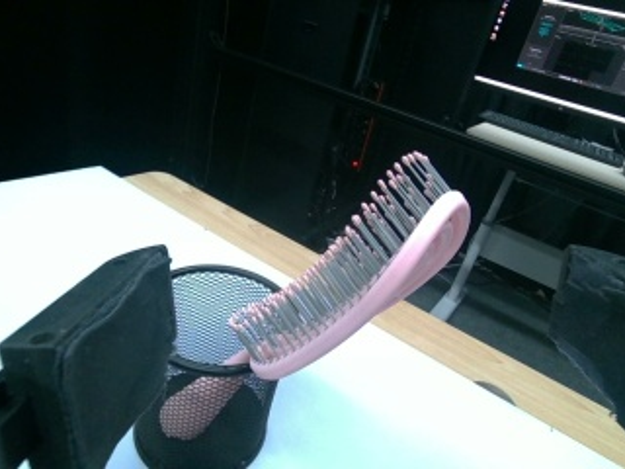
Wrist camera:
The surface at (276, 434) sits 0.29 m from the camera.
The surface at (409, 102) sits 1.82 m from the camera.
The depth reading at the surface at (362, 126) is 1.95 m.
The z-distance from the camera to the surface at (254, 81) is 1.54 m.
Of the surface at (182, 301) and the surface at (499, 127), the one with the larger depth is the surface at (499, 127).
